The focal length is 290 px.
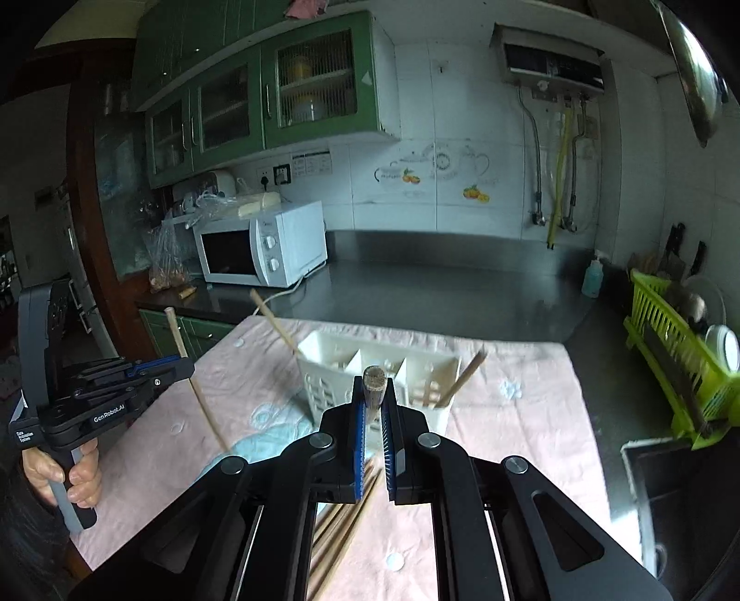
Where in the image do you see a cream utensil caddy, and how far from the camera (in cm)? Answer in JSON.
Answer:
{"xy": [333, 391], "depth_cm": 33.7}

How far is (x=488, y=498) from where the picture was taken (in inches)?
2.46

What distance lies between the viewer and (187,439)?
372 mm

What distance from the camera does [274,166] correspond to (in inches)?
42.48

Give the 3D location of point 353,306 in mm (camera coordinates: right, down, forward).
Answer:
(-44, -21, 786)

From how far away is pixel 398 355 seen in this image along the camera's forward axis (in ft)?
1.15

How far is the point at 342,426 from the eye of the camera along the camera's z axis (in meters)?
0.09

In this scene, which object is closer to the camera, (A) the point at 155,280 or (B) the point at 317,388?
(B) the point at 317,388

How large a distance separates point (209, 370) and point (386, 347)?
416 millimetres

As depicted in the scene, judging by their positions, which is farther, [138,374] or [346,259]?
[346,259]

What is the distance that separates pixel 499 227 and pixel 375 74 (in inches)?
27.26

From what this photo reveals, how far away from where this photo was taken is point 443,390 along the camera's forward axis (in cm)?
32.2

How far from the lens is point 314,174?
105.9cm

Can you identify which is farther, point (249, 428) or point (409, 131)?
point (409, 131)

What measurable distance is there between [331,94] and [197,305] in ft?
2.80

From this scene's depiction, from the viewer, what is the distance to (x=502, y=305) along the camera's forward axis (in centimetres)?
74.5

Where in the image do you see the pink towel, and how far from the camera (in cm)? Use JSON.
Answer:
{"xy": [508, 438], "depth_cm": 35.6}

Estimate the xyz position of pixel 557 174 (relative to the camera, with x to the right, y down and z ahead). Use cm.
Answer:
(66.7, -49.6, 75.6)

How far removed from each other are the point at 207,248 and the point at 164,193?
0.56 m
